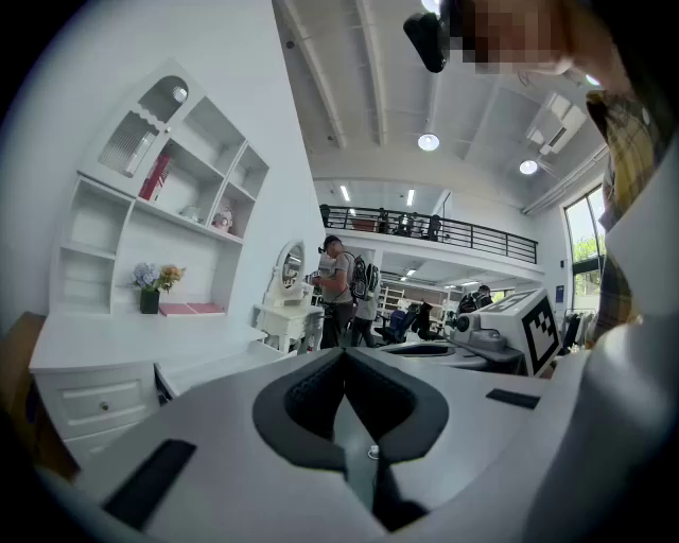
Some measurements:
Depth estimate for pixel <342, 197>, please. Roughly is fine.
Answer: ~19 ft
Please tell me the depth of pixel <209, 307> as seen from the camera. Roughly is fine.
Answer: ~3 ft
Tell me how far into the scene pixel <385, 176> sits, measured from the camera. Roughly is fine.
Answer: ~15 ft
